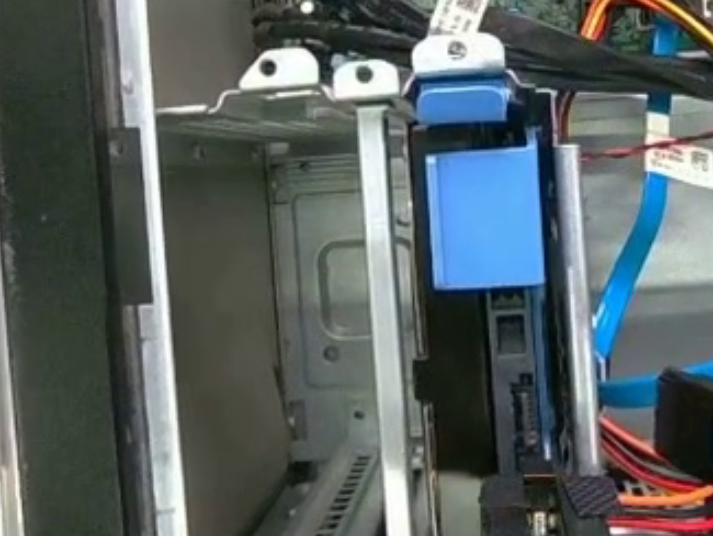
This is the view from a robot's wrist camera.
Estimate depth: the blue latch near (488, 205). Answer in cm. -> 16.4
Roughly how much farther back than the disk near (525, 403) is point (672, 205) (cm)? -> 13.7
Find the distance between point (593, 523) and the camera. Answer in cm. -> 14.0
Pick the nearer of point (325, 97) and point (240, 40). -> point (325, 97)
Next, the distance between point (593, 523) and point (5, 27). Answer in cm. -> 13.1
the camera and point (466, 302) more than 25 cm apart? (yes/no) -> no
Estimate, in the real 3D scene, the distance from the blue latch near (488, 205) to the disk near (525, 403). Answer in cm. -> 4.0
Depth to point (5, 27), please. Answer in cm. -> 15.9
